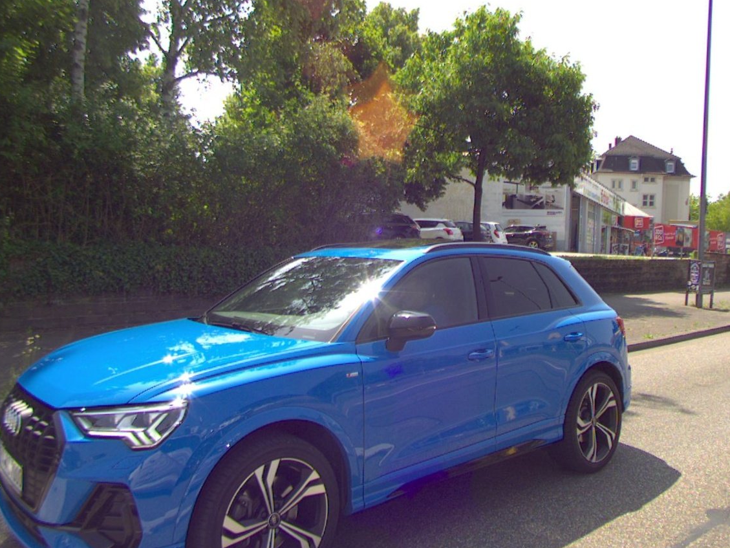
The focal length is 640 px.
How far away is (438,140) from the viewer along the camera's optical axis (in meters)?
23.0

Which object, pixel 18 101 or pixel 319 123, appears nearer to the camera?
pixel 18 101

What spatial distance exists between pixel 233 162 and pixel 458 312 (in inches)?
340

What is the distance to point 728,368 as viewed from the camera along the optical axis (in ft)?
28.2

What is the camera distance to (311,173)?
1320 cm

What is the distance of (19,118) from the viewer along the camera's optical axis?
9.67m

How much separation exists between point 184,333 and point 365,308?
0.98 m

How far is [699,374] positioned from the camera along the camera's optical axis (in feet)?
26.6

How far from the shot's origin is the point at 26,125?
378 inches

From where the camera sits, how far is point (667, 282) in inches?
925

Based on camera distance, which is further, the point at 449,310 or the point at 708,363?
the point at 708,363

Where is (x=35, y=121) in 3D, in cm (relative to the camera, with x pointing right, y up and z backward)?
(-539, 240, -1046)

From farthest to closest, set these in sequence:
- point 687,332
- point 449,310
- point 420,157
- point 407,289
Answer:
point 420,157
point 687,332
point 449,310
point 407,289

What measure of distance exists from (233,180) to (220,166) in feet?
2.45

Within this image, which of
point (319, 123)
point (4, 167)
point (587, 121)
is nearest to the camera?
point (4, 167)

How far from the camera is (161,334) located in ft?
11.5

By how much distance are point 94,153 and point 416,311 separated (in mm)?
8489

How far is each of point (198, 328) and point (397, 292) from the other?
43.9 inches

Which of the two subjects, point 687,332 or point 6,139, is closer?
point 6,139

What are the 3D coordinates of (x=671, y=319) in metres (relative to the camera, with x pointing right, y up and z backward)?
(6.57, -0.92, -13.76)

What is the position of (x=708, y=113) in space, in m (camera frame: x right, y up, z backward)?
(9.33, 4.19, -17.28)

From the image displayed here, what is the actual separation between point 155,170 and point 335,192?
417 cm

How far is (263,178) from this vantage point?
496 inches
